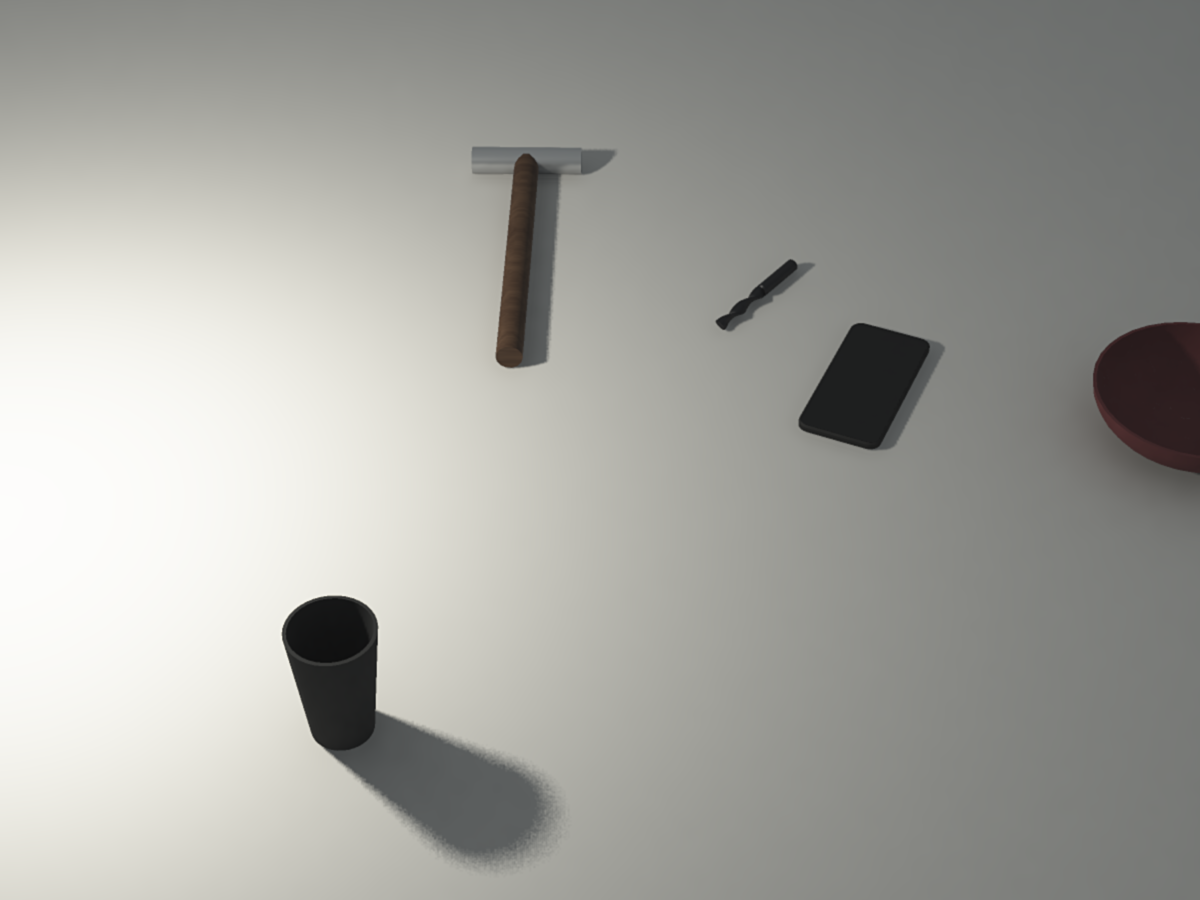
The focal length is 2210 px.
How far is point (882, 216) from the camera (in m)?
2.176
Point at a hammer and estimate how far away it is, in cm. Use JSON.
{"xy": [520, 230], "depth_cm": 212.3}
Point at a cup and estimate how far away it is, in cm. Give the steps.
Pixel: (336, 685)
Edge pixels: (330, 595), (330, 749)
Span in the image = 749 − 595 = 154 px
Physical span ≈ 12.0 cm
Distance = focal length × physical span / span in the image = 2210 × 12.0 / 154 = 172.2 cm
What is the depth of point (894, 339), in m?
2.024
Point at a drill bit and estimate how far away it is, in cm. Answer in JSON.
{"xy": [759, 292], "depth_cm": 207.7}
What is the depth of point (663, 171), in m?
2.236
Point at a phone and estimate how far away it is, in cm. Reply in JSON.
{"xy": [864, 386], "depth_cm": 197.6}
